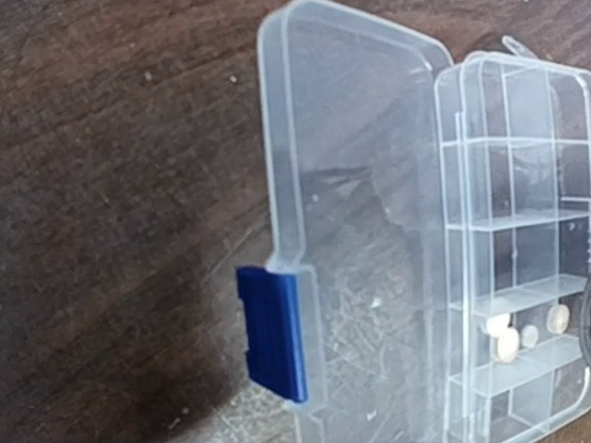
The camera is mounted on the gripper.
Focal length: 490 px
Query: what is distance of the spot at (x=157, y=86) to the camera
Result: That's 4.4in.
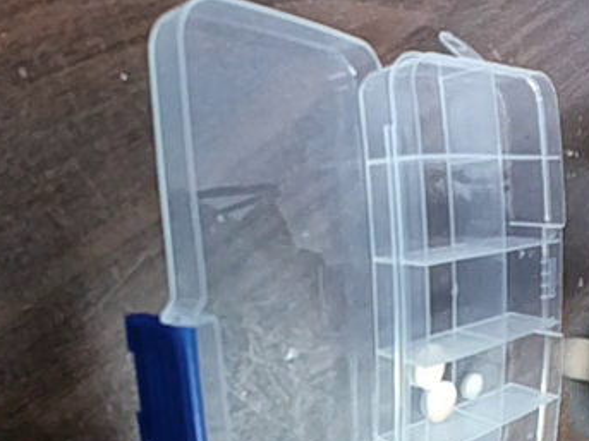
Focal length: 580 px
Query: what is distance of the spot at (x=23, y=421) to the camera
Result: That's 4.0in.
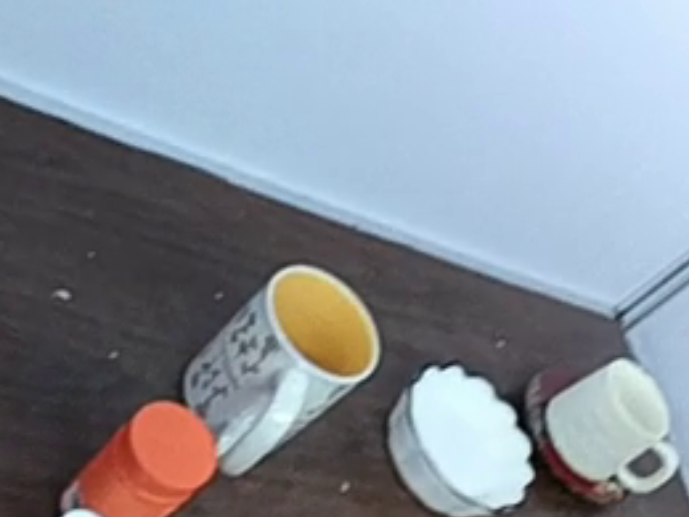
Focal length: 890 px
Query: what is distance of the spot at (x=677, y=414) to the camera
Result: That's 42.8in.
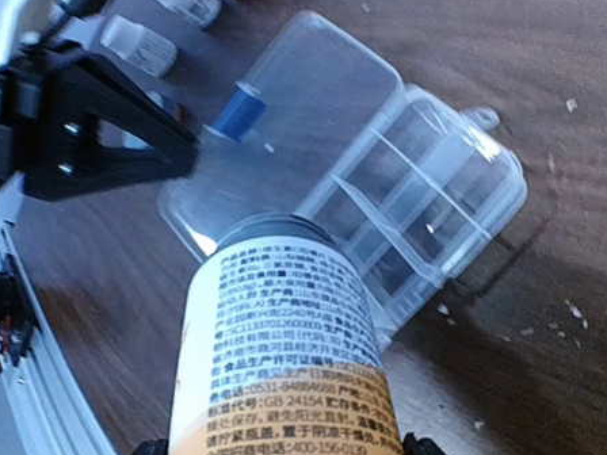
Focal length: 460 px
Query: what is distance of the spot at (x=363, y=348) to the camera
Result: That's 3.9in.
